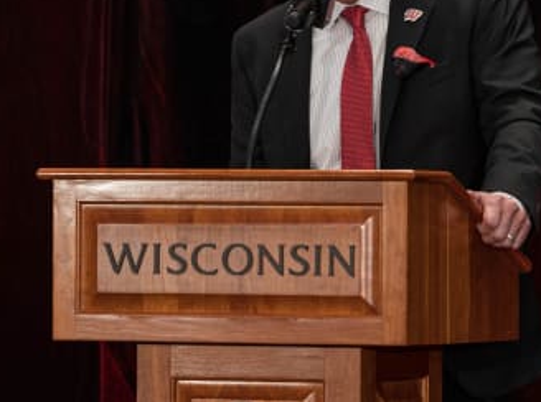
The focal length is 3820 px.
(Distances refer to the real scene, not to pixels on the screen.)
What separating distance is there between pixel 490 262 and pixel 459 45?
82 centimetres

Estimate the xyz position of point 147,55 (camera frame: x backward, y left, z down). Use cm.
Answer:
(-932, 30, -36)

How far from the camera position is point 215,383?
5748 mm

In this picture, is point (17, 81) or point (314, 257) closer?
point (314, 257)

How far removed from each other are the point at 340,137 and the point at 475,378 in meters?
0.51

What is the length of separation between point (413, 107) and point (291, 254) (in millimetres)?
1278

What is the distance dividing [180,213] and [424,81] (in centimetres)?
123

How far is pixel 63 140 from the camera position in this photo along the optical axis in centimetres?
964

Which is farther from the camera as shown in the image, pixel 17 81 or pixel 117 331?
pixel 17 81

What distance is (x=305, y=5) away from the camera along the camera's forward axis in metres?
6.38

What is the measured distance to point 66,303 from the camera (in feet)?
19.0

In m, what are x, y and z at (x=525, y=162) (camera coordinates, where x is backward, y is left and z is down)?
(-6.40, -0.43, -0.07)

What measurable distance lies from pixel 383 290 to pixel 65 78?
167 inches

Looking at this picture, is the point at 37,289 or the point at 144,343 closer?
the point at 144,343

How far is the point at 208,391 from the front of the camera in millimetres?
5756

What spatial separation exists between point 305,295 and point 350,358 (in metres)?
0.12

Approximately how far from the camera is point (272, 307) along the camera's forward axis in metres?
5.56

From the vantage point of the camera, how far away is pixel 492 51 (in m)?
6.91

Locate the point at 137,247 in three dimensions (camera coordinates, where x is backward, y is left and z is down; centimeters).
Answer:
(-573, 20, 7)

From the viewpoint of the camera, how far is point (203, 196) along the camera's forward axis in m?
5.66

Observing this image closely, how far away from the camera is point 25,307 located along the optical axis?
32.0 ft
